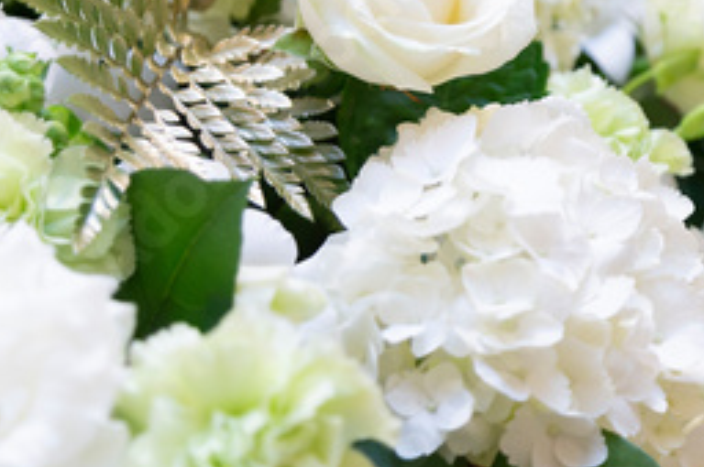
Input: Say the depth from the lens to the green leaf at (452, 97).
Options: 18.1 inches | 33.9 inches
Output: 33.9 inches
